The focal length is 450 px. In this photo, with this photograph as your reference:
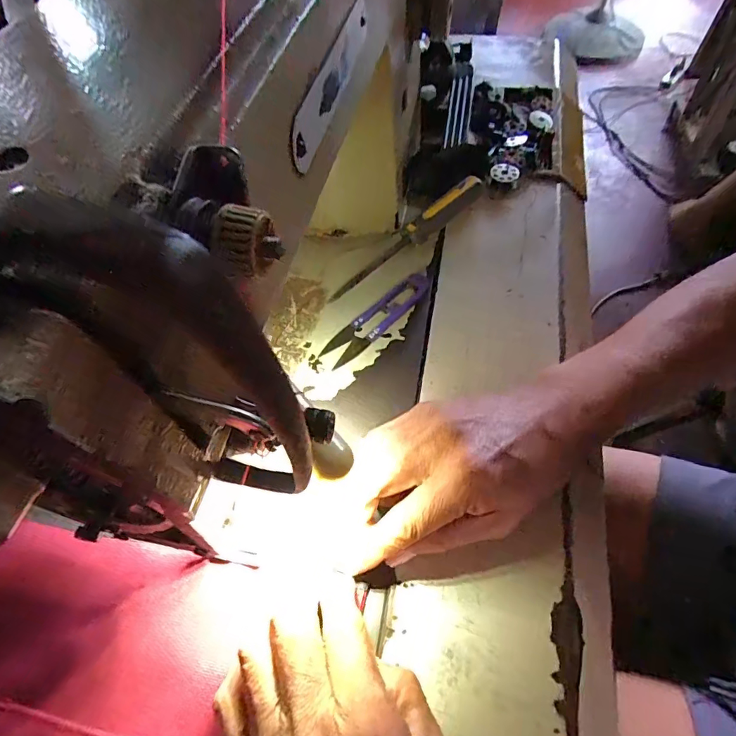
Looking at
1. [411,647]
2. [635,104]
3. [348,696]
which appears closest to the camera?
[348,696]

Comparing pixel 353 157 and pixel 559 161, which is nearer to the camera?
pixel 353 157

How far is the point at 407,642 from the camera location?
9.04 inches

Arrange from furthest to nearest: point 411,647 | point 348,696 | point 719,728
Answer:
point 719,728 > point 411,647 > point 348,696

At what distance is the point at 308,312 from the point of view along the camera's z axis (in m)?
0.350

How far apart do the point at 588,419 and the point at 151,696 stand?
258mm

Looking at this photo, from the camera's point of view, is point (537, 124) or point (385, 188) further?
point (537, 124)

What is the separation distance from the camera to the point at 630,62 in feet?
6.207

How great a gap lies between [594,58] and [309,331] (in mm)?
2249

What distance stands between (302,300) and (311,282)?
0.020 m

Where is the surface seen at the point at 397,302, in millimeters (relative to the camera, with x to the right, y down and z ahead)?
(22, -49, 345)

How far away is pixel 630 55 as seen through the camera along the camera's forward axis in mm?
1893

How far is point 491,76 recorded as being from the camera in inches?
20.00

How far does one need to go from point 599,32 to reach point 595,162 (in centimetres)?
80.3

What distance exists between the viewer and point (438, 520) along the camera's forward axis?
21.6 centimetres

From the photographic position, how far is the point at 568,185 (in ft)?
1.352

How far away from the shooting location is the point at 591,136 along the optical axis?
1.637 metres

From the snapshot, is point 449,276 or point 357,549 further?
point 449,276

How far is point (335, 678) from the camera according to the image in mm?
180

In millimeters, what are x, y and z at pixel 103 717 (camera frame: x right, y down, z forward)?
(-124, 164, 213)

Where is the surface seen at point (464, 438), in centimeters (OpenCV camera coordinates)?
(4.6, 3.4, 21.8)

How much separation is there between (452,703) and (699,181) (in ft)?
5.964

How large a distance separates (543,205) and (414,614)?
1.098 feet
